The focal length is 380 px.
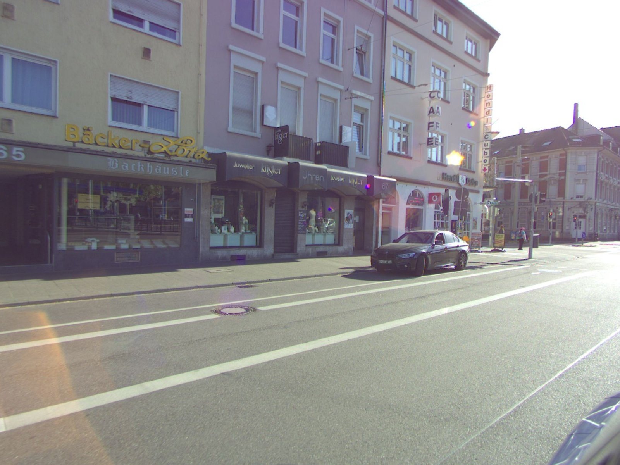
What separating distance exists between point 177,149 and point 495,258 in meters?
15.1

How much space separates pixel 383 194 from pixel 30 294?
52.1ft

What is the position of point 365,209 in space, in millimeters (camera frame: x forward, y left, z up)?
(20077, -2879, 1169)

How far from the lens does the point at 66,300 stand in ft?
24.1

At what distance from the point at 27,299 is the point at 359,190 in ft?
43.3

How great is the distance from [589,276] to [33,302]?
593 inches

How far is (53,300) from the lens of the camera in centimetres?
722

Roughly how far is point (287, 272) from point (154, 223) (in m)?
4.63

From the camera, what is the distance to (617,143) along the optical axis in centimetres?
5783

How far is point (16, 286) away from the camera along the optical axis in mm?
8023

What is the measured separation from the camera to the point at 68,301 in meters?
7.24

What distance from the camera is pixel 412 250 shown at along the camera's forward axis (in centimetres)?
1247

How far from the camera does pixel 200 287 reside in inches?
364

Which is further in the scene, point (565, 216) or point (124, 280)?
point (565, 216)

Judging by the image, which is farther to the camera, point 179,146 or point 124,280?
point 179,146

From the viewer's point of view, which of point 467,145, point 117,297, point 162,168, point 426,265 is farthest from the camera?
point 467,145

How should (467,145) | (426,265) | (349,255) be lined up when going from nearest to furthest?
(426,265)
(349,255)
(467,145)

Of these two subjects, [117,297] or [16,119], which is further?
[16,119]

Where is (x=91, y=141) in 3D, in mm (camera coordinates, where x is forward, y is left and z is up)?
(9406, 5531, 2215)

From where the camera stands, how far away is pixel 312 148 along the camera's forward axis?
16.5 m

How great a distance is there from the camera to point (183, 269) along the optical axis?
11.2 metres

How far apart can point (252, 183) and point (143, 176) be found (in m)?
4.32

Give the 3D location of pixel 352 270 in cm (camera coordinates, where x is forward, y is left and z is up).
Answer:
(1332, -143, -124)
